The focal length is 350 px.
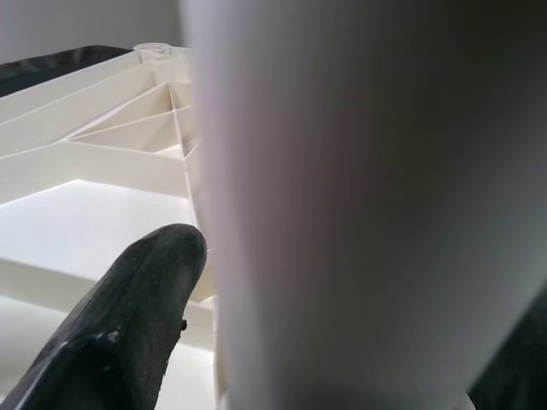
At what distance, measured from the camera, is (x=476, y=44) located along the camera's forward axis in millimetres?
71

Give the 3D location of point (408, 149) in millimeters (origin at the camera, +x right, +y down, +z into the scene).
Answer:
(33, -12, 86)

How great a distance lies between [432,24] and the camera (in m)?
0.07

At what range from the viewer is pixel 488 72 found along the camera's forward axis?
0.07m

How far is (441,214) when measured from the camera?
8.9cm

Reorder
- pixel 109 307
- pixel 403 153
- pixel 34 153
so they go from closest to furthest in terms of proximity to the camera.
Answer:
pixel 109 307
pixel 403 153
pixel 34 153

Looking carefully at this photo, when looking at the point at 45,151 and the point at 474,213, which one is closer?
the point at 474,213

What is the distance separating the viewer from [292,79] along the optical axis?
10.0 cm

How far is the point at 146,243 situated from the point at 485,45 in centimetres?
8.6

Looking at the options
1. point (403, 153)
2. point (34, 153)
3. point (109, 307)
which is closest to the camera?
point (109, 307)

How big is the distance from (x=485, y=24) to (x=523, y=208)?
55mm

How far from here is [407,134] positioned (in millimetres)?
85

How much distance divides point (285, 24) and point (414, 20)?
0.04 metres

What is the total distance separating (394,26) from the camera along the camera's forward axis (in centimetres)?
7.9

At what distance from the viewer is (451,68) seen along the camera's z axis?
7.0 centimetres

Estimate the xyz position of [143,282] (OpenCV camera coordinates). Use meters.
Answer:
(-0.025, 0.016, 0.066)

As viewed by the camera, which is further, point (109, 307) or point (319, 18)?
point (319, 18)

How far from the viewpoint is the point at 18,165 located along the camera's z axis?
0.25 m

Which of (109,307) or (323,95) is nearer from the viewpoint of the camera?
(109,307)

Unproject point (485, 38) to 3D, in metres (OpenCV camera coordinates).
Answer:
(0.044, -0.033, 0.072)

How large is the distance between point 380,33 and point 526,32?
0.03 metres

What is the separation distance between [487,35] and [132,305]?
0.09m
